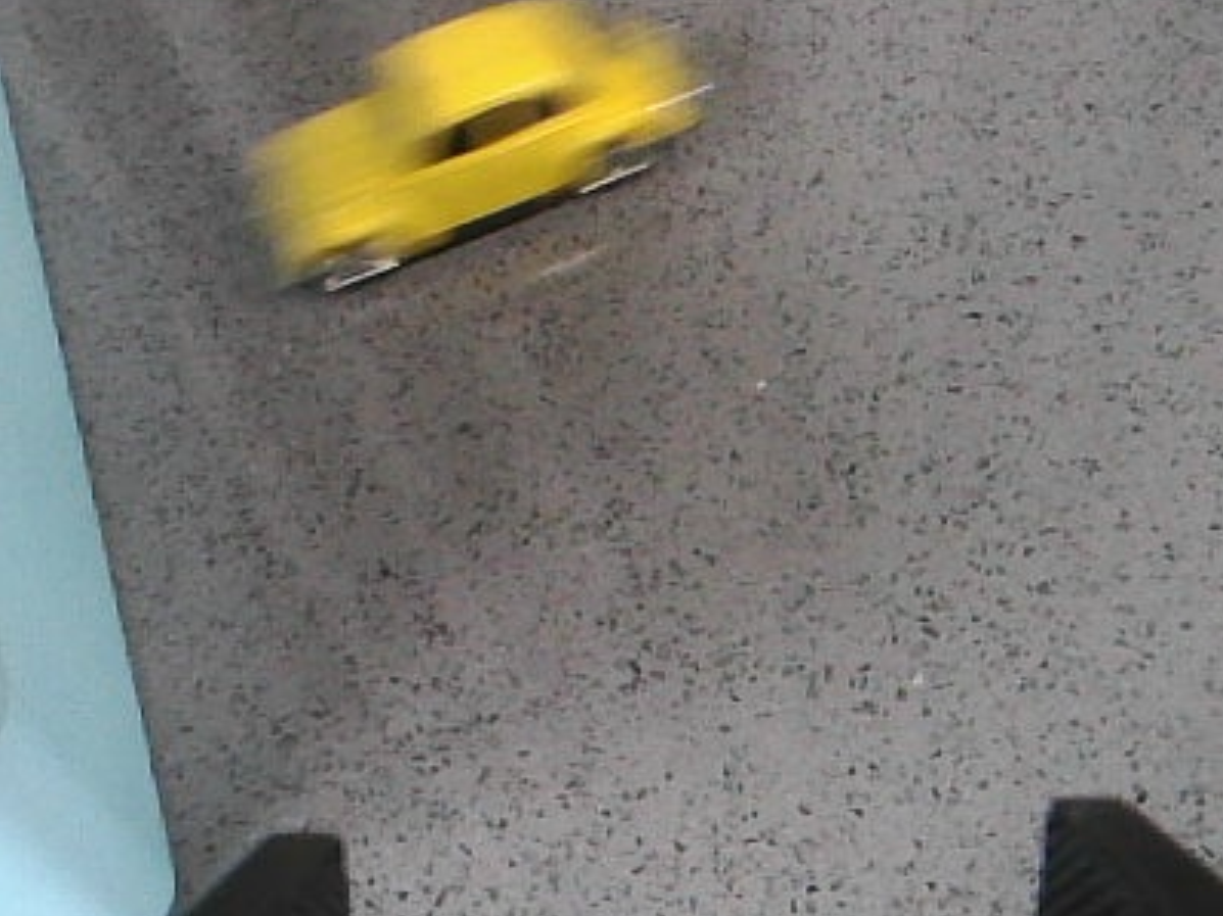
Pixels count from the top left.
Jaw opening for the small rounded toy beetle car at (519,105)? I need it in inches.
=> 1.9 inches
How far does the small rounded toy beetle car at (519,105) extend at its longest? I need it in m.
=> 0.124 meters
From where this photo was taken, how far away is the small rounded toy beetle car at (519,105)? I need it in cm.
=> 36.9 centimeters
